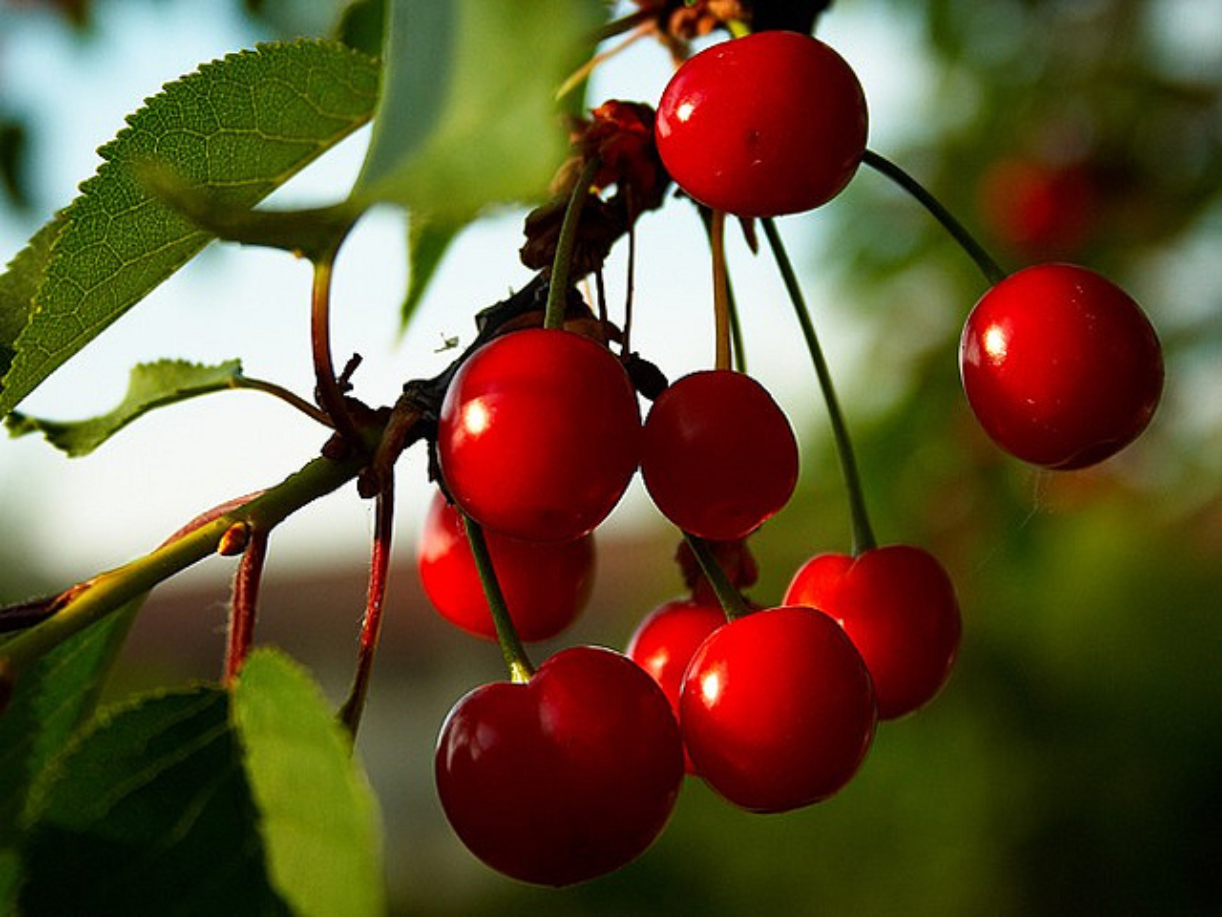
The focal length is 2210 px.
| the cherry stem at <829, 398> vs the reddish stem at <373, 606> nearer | reddish stem |
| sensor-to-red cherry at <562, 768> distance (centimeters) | 18 |
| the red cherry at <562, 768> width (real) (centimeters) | 2 |
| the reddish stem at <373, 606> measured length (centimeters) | 2 |
